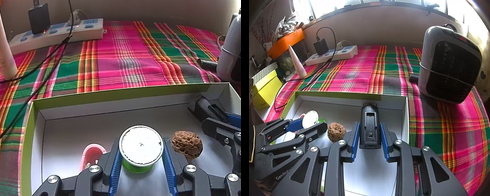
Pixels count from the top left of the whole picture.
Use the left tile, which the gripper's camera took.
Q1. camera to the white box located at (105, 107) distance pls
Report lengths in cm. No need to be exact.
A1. From the lens, the white box located at (105, 107) is about 15 cm away.

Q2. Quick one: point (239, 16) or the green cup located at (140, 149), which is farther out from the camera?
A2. Of the green cup located at (140, 149) and point (239, 16), the one with the larger depth is point (239, 16).

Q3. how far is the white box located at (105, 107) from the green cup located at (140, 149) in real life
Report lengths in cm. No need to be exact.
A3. The green cup located at (140, 149) and the white box located at (105, 107) sit about 6 cm from each other.

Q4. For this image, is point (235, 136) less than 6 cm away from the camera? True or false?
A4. False.

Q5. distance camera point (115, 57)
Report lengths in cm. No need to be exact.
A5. The camera sees point (115, 57) at a depth of 24 cm.

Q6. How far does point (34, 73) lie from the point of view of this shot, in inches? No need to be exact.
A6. In camera coordinates, point (34, 73) has a depth of 8 in.

